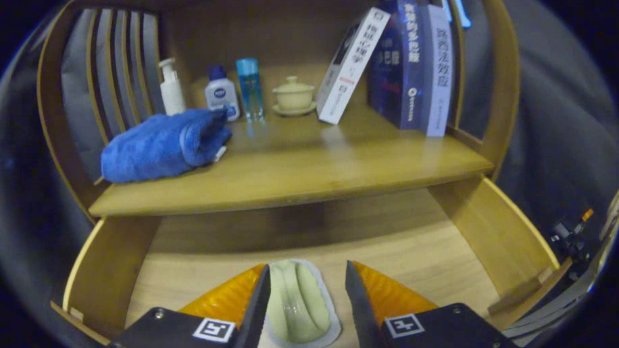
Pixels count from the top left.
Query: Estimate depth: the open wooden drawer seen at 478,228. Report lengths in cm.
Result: About 23.0 cm.
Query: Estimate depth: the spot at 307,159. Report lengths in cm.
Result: About 25.2 cm.
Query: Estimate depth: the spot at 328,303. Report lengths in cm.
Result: About 19.8 cm.
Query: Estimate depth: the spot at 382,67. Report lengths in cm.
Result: About 35.0 cm.
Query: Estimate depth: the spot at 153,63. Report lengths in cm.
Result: About 32.3 cm.
